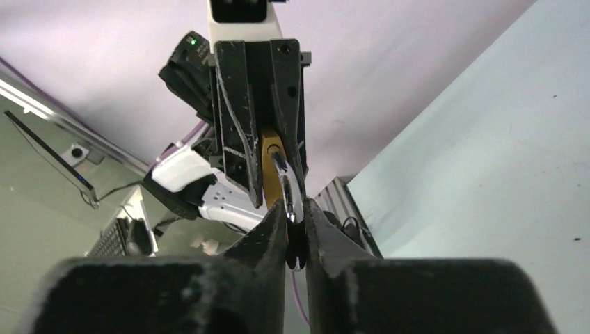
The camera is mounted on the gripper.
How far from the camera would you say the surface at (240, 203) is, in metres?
0.544 m
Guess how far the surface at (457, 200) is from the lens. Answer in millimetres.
505 mm
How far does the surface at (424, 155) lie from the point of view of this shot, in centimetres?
63.8 cm
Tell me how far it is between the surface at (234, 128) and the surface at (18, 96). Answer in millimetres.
744 mm
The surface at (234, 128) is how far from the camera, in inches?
8.7 in
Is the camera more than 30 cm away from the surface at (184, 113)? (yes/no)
yes
